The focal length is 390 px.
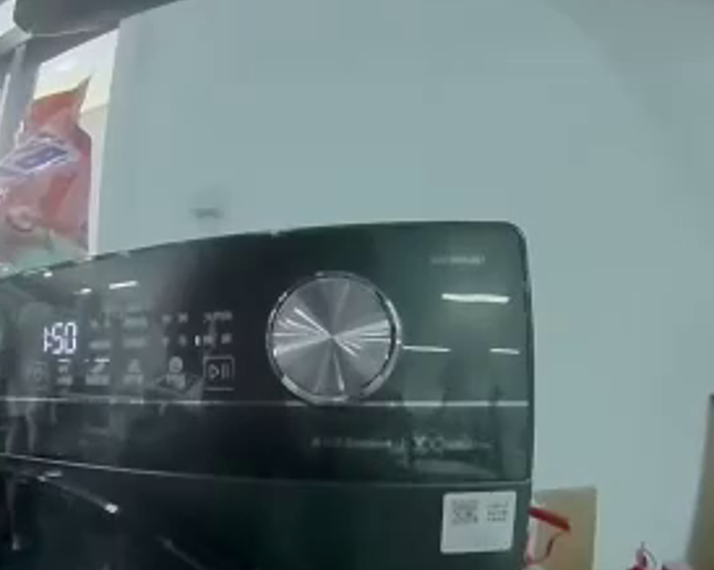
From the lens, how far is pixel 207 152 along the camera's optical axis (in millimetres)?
1182

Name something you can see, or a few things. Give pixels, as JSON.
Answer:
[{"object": "dial", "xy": [329, 339]}]

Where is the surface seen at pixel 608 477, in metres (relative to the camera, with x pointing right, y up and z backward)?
(0.705, -0.472, -0.928)

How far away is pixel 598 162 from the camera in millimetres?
1085

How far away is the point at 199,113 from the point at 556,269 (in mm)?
1155

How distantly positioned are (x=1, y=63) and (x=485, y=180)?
2920 mm

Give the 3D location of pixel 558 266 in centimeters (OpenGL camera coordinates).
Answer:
(53.3, 6.1, -104.1)

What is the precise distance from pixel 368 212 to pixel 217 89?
66.1cm

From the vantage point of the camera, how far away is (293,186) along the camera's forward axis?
1.14 meters

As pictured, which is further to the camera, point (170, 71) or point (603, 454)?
point (170, 71)

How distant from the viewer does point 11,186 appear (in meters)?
0.28

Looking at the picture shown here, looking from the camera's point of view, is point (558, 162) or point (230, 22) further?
point (230, 22)

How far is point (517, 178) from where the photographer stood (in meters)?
1.09

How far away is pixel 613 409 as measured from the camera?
96.2 centimetres

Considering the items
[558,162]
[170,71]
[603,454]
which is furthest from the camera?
[170,71]

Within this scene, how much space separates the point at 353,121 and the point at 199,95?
1.726ft

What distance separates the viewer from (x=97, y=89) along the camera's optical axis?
1742mm

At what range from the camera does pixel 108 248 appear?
1149mm
